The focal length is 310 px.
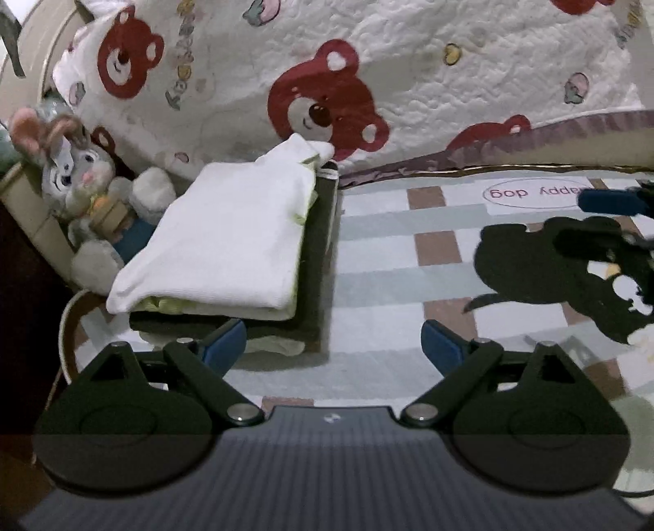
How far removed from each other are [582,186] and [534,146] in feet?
0.471

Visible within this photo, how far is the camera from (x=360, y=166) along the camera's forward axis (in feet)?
2.055

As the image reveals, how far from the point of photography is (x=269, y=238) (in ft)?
1.098

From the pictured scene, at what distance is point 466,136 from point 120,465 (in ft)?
2.168

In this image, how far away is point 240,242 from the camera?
1.103 ft

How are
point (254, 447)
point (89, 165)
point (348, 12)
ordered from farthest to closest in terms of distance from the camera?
point (89, 165), point (348, 12), point (254, 447)

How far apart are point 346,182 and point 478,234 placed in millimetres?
298

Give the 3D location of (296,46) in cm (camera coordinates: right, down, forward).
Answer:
(-6.1, -37.7, 46.2)

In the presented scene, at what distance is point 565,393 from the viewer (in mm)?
52

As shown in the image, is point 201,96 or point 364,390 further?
point 201,96

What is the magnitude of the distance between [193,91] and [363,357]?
0.591m

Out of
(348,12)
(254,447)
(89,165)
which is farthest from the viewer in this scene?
(89,165)

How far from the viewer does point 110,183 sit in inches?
20.99

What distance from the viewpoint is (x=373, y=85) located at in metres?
0.500

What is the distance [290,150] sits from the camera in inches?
18.64

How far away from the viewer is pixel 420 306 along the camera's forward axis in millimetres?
402

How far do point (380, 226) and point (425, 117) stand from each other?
9.40 inches

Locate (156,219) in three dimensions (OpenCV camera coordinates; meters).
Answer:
(-0.373, -0.074, 0.583)

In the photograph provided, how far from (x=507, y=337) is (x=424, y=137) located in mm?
413

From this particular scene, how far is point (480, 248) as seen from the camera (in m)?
0.444

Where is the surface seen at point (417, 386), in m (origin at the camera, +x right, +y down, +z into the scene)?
(0.104, 0.155, 0.326)

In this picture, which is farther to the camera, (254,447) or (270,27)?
(270,27)

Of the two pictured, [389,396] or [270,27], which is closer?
[389,396]
